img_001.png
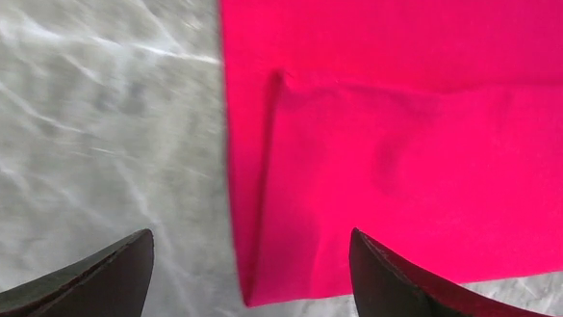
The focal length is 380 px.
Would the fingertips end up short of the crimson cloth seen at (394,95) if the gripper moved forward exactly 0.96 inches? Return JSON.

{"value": true}

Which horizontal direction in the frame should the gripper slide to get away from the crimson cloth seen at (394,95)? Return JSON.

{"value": "left"}

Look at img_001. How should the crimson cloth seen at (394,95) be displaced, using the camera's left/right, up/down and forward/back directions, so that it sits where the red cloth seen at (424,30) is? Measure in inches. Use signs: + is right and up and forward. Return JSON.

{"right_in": 0.4, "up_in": 1.0, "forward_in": -0.3}

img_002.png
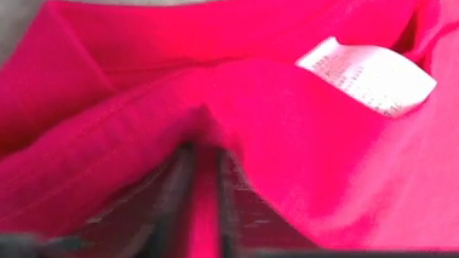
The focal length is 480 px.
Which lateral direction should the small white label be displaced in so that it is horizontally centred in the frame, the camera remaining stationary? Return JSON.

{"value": "left"}

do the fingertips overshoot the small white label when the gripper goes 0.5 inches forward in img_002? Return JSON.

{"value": false}

